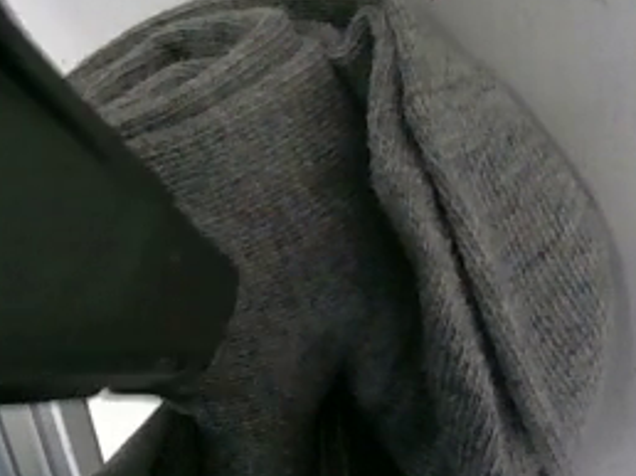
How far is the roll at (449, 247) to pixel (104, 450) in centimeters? Around 17.8 centimeters.
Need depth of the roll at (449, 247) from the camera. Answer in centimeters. It's about 11.4 centimeters away.
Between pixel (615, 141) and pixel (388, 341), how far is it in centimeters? Approximately 3.8 centimeters.
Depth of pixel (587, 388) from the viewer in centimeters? Somewhere near 12.2 centimeters.
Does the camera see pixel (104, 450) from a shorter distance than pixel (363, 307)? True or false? false
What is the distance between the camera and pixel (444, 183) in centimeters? Depth: 11.2 centimeters.
